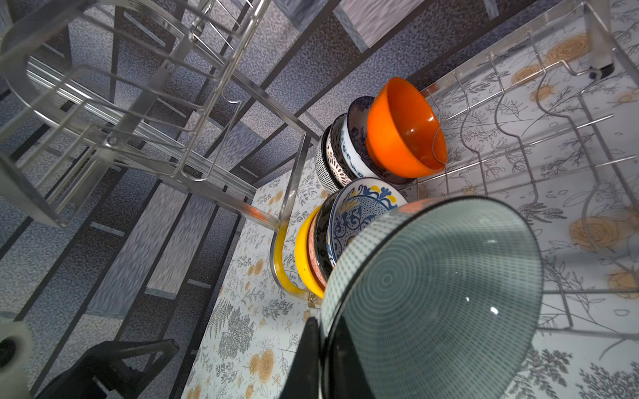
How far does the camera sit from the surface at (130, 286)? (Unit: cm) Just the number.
59.0
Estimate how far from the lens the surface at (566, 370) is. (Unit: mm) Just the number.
165
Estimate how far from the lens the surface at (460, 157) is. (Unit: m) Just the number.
0.300
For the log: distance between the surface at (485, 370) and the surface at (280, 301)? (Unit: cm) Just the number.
38.7
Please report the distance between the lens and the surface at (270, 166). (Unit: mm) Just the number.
728
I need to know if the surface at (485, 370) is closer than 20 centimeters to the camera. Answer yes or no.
yes
